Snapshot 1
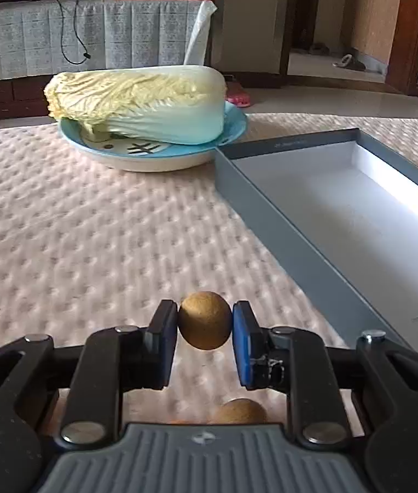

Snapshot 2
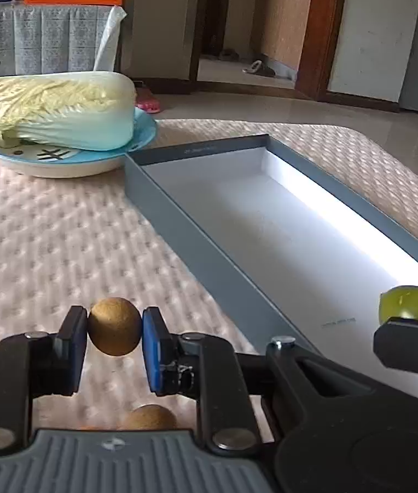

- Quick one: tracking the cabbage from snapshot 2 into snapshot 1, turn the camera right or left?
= right
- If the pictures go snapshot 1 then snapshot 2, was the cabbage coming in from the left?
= no
